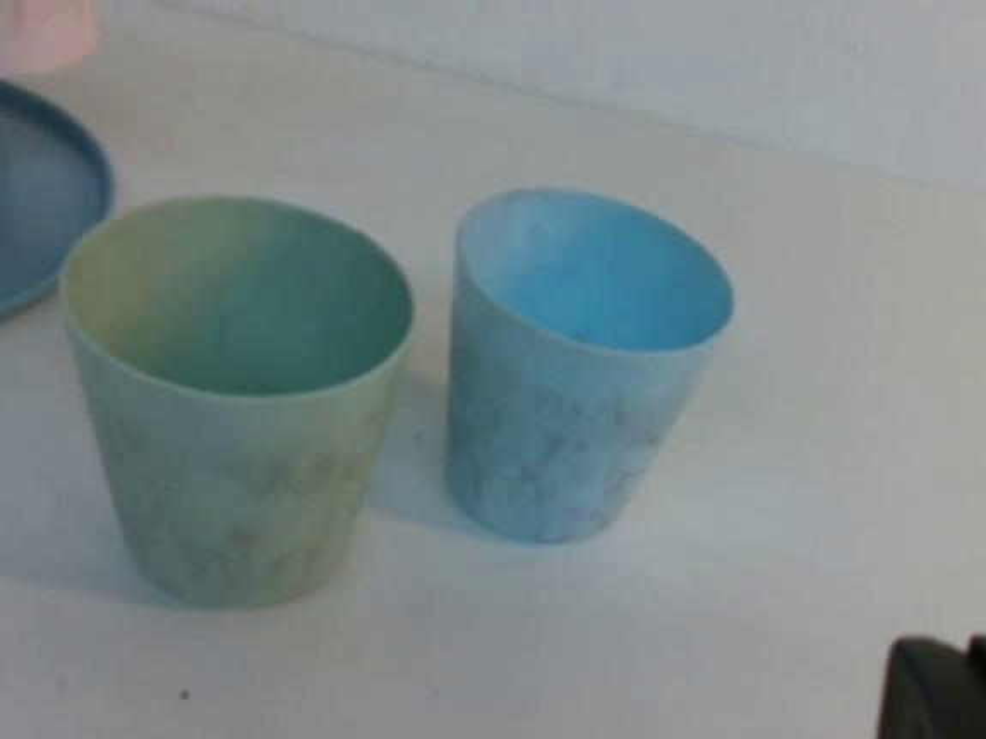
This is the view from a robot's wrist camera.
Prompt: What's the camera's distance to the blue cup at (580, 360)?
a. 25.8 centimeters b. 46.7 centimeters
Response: a.

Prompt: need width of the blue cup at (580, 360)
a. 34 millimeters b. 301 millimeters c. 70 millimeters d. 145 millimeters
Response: c.

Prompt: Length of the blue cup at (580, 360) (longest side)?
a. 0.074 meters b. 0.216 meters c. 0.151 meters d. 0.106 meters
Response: d.

